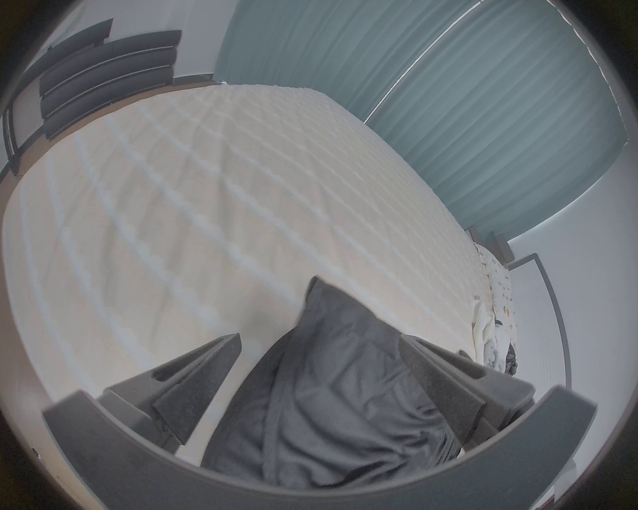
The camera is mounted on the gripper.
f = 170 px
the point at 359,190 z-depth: 41.7 cm
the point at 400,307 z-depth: 30.7 cm
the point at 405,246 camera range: 41.5 cm
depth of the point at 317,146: 41.8 cm
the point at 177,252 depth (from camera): 16.3 cm
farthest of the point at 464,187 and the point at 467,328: the point at 464,187
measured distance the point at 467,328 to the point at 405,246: 38.9 cm
